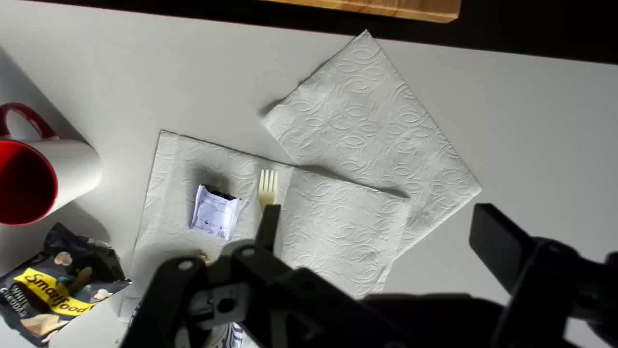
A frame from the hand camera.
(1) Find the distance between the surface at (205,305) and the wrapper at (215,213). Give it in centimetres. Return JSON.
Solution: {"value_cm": 37.1}
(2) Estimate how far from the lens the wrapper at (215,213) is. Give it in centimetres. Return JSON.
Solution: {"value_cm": 46.9}
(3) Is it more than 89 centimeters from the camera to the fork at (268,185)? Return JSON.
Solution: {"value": false}
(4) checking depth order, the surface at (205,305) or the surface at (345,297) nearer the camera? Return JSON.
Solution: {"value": "surface at (345,297)"}
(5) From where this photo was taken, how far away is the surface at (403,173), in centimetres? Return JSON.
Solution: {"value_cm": 49.7}
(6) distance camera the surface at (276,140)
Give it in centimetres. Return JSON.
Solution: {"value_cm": 47.6}
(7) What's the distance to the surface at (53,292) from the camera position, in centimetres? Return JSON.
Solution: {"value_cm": 43.9}
